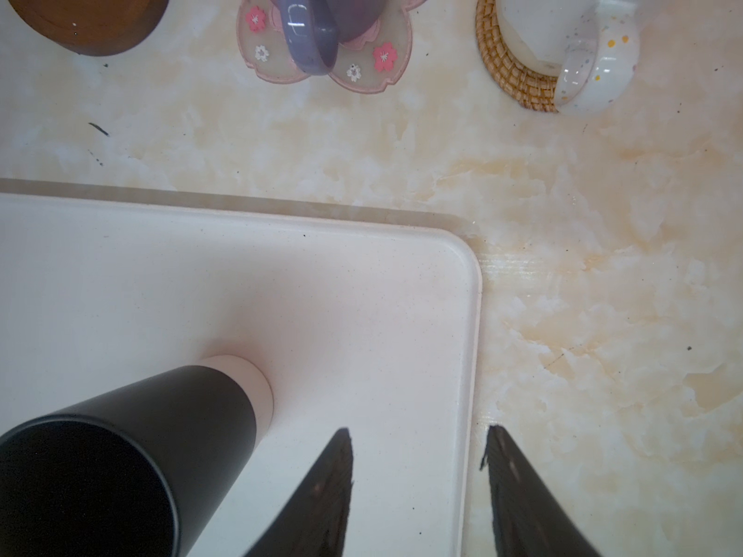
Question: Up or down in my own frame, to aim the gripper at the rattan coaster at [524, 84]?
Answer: up

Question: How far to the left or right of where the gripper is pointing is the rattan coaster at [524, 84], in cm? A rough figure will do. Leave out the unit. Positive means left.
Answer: -7

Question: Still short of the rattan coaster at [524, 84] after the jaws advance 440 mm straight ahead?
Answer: no

